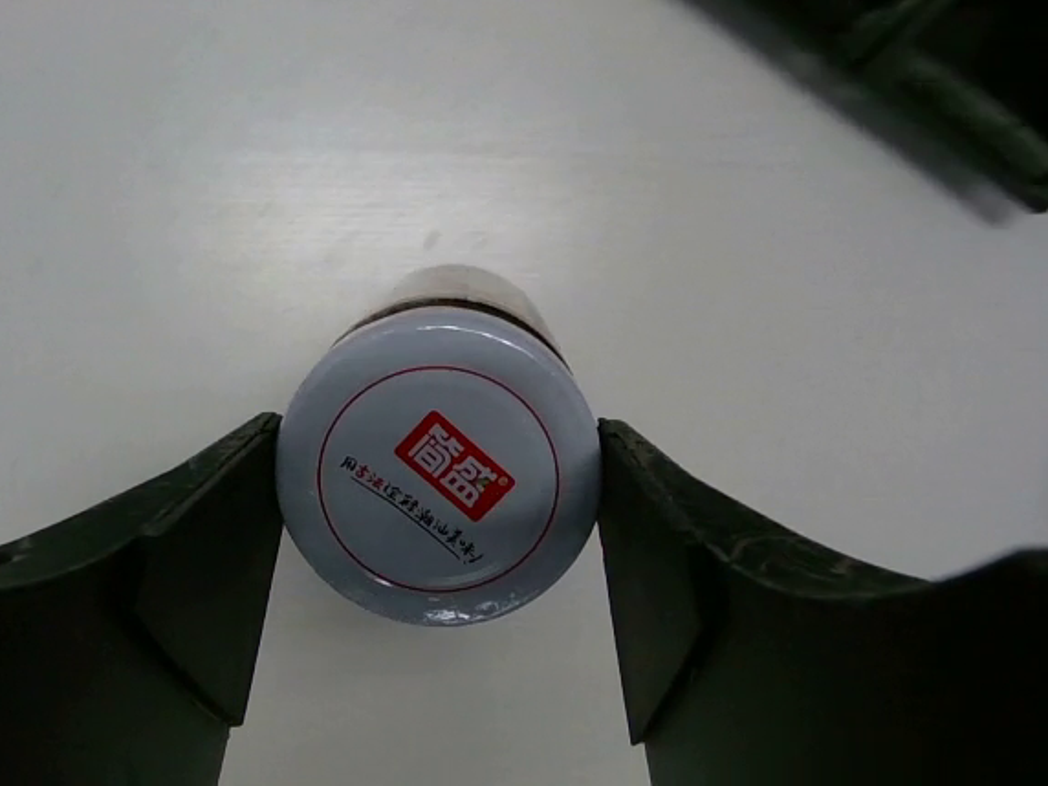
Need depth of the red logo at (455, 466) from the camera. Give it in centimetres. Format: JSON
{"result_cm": 12.8}
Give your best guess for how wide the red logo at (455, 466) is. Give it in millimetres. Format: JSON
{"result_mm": 10}
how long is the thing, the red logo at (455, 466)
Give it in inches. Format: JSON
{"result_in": 0.8}
